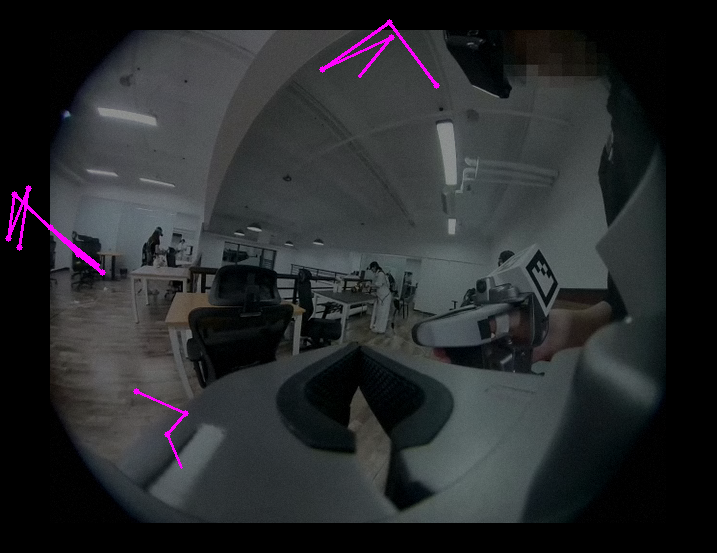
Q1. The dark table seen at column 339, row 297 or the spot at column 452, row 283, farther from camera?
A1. Probably the spot at column 452, row 283.

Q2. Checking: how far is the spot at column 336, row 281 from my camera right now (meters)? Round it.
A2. It's roughly 3.0 meters from the lens.

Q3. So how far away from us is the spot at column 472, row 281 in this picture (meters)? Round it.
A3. About 4.5 meters from the camera.

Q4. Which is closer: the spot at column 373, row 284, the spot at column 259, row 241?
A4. The spot at column 373, row 284, it seems.

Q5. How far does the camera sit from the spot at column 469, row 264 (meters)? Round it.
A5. Maybe 4.6 meters.

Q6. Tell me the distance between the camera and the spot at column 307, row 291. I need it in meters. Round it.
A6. Roughly 1.9 meters.

